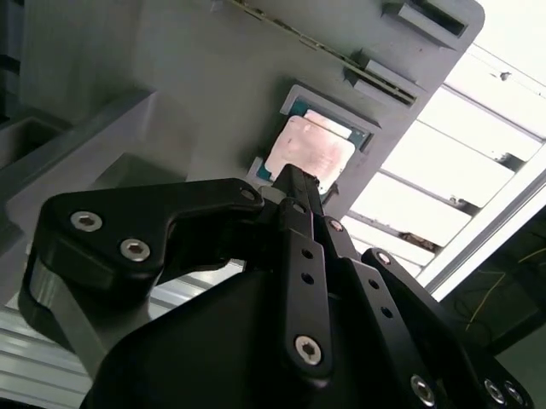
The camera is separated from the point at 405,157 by 218 millimeters.
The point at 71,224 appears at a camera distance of 70 millimeters.
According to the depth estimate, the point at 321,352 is 66 millimeters from the camera.
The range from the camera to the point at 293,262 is 89 millimeters.
